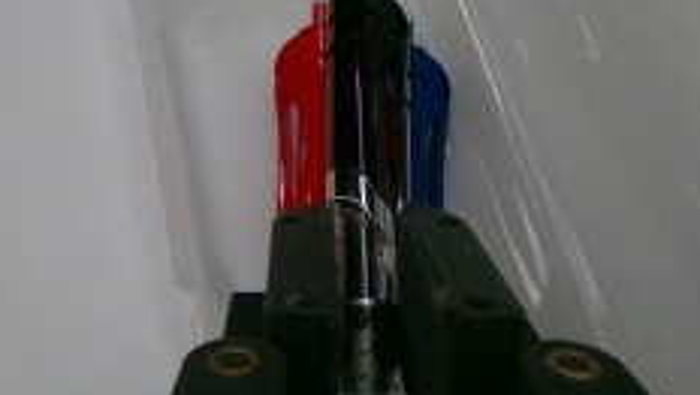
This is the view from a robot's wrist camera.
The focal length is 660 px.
<question>Could you estimate how far the spot at pixel (260, 239) is from the camera?</question>
<answer>~14.6 centimeters</answer>
<question>Am I right that the red pen is closer to the camera than the spot at pixel (653, 64), or not?</question>
<answer>Yep</answer>
<question>Where in the image can you see the blue pen?</question>
<answer>(429, 119)</answer>
<question>Point to a black pen, then give the depth in centimeters.</question>
<answer>(360, 134), 10.2 centimeters</answer>
